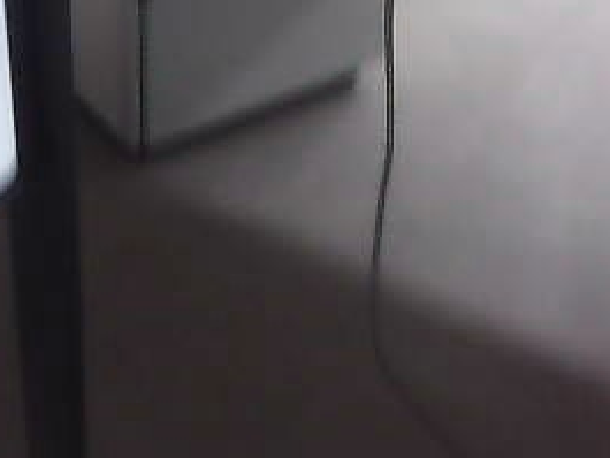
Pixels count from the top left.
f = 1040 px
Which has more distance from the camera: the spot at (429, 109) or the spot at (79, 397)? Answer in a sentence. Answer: The spot at (429, 109) lies farther out.
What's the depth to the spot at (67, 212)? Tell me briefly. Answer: 0.62 m.
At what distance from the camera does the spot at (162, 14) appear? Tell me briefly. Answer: Roughly 1.47 m from the viewpoint.
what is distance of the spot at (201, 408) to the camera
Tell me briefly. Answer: 1.27 m or so.
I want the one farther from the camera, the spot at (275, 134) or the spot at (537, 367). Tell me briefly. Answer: The spot at (275, 134), by depth.
